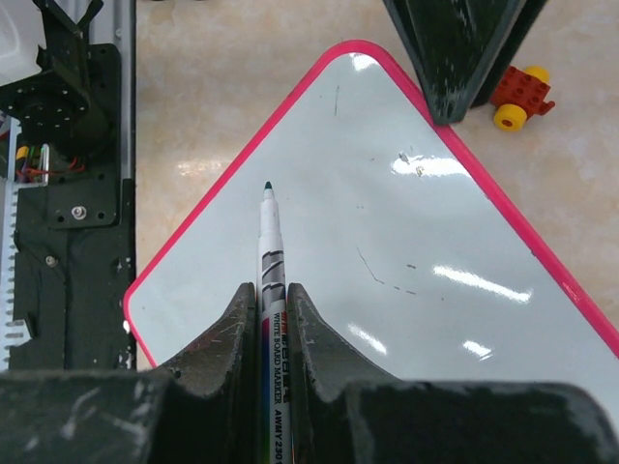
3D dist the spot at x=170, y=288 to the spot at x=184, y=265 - 2.6 cm
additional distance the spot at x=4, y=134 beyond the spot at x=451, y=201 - 22.6 cm
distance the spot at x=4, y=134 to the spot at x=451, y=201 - 45.4 cm
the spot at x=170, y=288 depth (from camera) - 30.2 cm
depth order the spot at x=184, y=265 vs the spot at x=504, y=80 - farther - the spot at x=504, y=80
